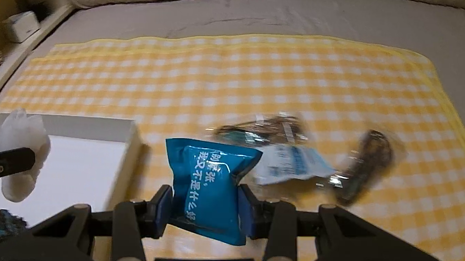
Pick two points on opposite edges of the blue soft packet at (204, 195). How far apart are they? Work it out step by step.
True size ≈ 5.2 cm
Edges: (198, 233), (214, 143)
Apparent size = √((214 − 198)² + (233 − 143)²) = 91 px
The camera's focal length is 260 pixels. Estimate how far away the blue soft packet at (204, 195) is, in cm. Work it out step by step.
Distance = focal length × true size / apparent size = 260 × 5.2 / 91 = 14.9 cm
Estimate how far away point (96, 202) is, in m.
0.306
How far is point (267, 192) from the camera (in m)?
0.262
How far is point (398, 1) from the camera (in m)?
0.610
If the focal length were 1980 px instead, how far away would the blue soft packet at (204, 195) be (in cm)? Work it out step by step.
Distance = focal length × true size / apparent size = 1980 × 5.2 / 91 = 113.1 cm
